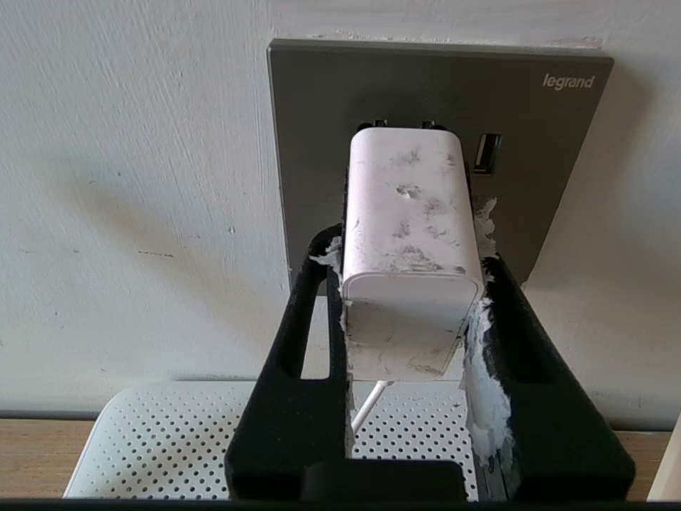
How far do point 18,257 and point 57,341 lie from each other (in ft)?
0.17

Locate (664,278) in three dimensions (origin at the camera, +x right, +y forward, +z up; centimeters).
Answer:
(12.4, 16.9, -0.9)

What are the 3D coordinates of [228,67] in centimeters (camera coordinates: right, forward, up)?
(-3.1, 12.9, 5.2)

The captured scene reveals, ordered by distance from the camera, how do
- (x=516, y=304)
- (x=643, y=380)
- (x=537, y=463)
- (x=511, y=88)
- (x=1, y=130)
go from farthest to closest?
1. (x=643, y=380)
2. (x=1, y=130)
3. (x=511, y=88)
4. (x=516, y=304)
5. (x=537, y=463)

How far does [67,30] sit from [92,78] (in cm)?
1.3

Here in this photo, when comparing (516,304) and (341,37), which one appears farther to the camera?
(341,37)

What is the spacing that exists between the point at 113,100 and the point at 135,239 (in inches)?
2.08

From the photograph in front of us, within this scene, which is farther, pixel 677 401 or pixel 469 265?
pixel 677 401

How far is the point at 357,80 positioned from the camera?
0.12 metres

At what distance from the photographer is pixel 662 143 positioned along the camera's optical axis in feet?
0.44

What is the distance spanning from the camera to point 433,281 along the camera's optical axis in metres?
0.10

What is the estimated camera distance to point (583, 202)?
0.491 ft

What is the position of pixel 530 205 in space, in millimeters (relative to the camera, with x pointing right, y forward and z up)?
(60, 143, 16)

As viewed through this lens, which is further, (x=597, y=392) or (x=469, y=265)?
(x=597, y=392)

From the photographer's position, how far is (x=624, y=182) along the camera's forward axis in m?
0.14

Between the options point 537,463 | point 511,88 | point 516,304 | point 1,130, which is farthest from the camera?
point 1,130

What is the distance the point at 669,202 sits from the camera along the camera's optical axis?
148 millimetres

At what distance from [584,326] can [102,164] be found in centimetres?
19.2

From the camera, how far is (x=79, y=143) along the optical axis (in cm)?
14.7

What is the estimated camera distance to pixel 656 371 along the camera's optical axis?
205 millimetres

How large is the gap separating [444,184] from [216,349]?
0.14 meters

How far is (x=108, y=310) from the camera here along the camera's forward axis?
0.20 m

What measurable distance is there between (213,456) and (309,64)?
0.527ft
